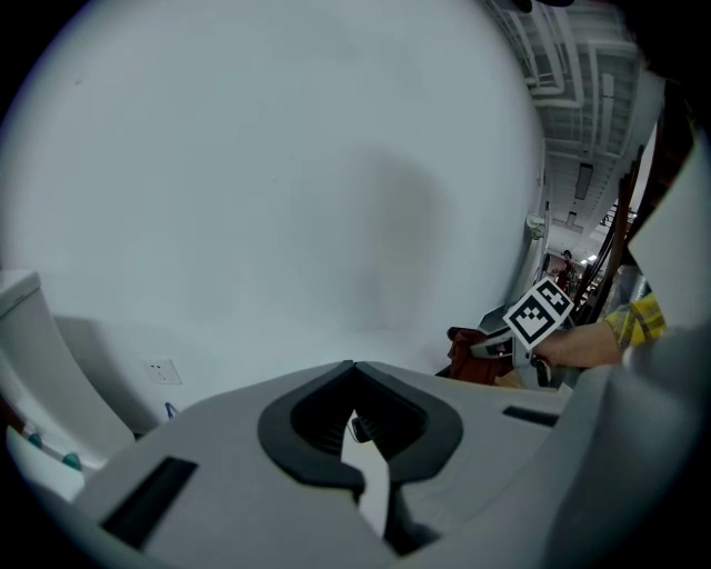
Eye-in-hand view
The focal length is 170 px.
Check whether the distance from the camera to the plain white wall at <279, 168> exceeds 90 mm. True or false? true
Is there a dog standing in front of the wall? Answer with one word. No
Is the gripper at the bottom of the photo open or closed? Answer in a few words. It looks closed.
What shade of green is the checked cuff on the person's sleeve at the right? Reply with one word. Yellow
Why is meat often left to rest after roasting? Resting lets the juices settle back into the meat so it stays moist when cut.
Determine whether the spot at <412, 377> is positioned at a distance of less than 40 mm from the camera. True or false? false
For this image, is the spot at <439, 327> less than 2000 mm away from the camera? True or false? true
